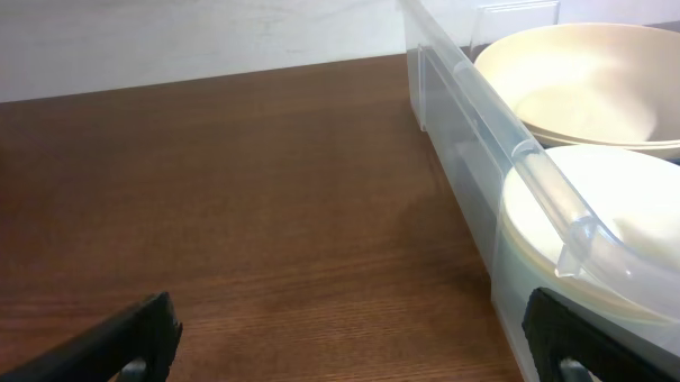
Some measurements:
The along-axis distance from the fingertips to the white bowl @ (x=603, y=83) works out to 30 cm.
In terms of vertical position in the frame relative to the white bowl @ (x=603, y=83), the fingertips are further down.
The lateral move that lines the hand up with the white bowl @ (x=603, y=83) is 25 cm right.
